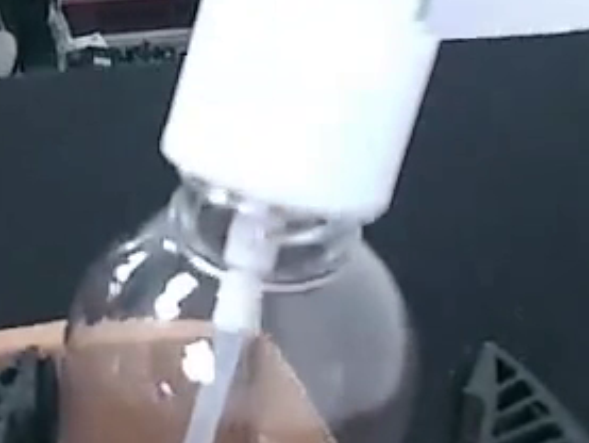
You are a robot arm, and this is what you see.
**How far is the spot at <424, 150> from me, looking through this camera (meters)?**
0.297 meters

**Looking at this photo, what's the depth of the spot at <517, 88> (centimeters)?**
32.7 centimeters

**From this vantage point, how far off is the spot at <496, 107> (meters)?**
0.317 meters

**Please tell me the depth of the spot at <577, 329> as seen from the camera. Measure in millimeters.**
244 millimeters

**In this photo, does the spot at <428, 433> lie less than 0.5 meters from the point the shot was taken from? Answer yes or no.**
yes

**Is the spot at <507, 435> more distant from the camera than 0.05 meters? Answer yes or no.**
yes

